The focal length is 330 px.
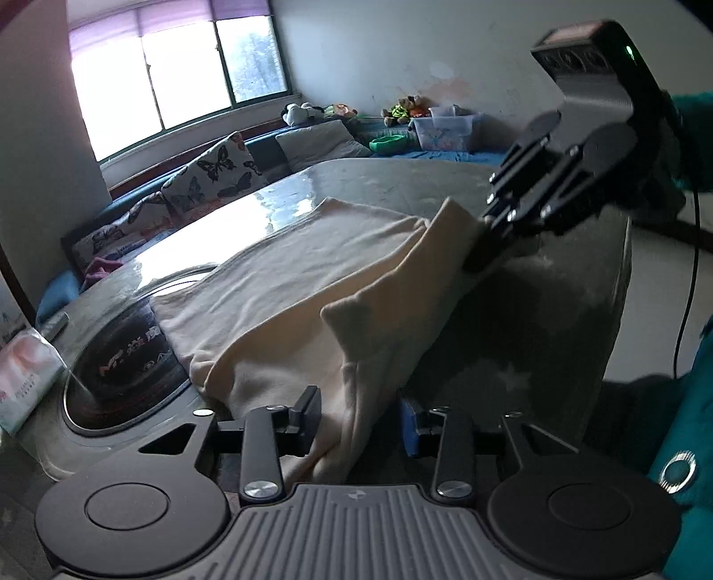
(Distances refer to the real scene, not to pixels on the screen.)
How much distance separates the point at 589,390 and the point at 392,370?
11.5cm

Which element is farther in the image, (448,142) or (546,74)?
(448,142)

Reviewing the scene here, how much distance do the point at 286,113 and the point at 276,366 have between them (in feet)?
8.453

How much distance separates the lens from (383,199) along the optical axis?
44.9cm

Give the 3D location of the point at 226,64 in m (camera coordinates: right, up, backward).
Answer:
(-1.189, 2.240, -2.159)

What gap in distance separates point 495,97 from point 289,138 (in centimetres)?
142.7

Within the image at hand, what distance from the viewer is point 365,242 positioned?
0.329m

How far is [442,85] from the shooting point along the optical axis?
184.1 cm

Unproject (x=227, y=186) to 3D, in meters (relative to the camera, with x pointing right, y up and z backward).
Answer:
(-0.774, 0.746, -1.738)

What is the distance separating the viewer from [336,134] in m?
2.172

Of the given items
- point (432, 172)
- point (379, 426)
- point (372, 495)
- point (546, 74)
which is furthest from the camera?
point (546, 74)

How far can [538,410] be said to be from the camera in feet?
0.483

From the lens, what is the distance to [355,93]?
7.688ft

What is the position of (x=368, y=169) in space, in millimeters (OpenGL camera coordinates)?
(22, 289, -621)

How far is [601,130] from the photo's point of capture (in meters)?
0.131

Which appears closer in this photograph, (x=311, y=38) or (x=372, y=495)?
(x=372, y=495)

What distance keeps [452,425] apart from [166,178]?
208.9 cm

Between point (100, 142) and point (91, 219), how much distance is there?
0.995 metres

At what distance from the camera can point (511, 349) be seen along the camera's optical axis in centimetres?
18.7

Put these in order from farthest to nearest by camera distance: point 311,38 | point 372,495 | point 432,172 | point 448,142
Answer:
point 311,38
point 448,142
point 432,172
point 372,495

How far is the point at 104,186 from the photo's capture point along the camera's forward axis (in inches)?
54.53

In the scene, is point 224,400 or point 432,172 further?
point 432,172

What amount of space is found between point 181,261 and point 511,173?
17.14 inches
